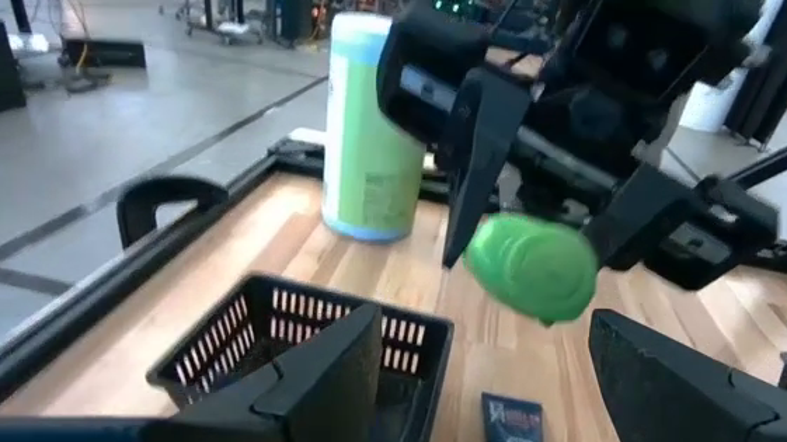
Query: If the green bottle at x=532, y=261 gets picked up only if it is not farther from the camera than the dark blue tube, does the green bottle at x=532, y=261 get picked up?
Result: yes
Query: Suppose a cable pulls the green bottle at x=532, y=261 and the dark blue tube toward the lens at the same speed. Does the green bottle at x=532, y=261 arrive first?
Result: yes
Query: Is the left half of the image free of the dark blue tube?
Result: yes
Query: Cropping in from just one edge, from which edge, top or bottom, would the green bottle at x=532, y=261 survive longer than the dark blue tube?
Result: bottom
